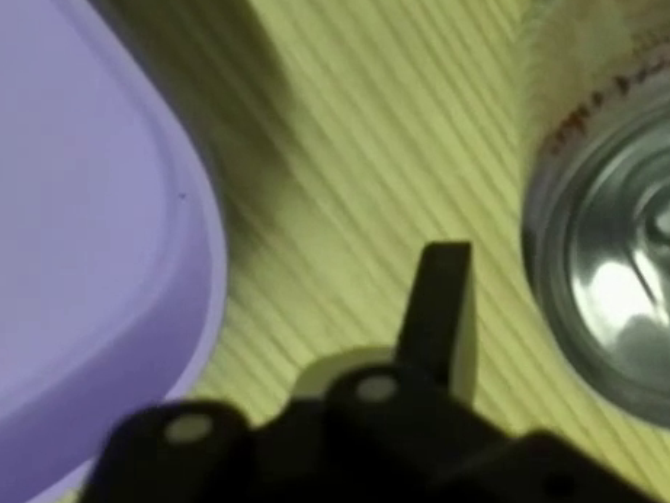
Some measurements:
Give me the range from the camera to the surface at column 92, row 435.
Options: 0.144 m | 0.274 m
-> 0.274 m
the depth at the surface at column 95, row 23?
Options: 0.113 m | 0.212 m | 0.397 m
-> 0.212 m
Please estimate how far the surface at column 291, row 114 lies from the surface at column 169, row 353.
Options: 0.006 m | 0.029 m | 0.063 m | 0.013 m
-> 0.063 m
Estimate the distance from the camera to the surface at column 247, row 240.
Options: 0.262 m | 0.161 m
-> 0.262 m
Q: distance between the surface at column 92, row 435 and the surface at column 247, row 240?
Options: 0.059 m | 0.199 m | 0.108 m | 0.032 m
-> 0.059 m
What's the straight distance from the surface at column 166, row 474 over to the surface at column 95, row 23?
Options: 0.125 m | 0.061 m
-> 0.125 m
